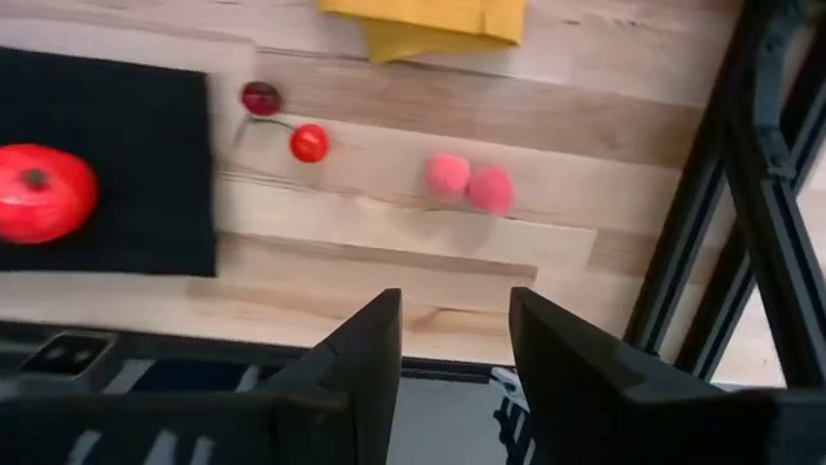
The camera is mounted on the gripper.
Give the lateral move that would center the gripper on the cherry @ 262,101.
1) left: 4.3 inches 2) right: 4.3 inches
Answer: 1) left: 4.3 inches
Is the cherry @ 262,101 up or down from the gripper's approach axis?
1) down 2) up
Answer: 2) up
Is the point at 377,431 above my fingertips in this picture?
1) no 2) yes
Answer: 1) no
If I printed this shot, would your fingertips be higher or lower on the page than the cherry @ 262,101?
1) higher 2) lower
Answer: 2) lower
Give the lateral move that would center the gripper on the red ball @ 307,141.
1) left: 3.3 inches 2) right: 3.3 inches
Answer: 1) left: 3.3 inches
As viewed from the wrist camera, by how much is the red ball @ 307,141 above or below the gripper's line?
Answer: Up: 0.7 inches.
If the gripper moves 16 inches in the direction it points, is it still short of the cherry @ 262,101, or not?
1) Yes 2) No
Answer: 2) No
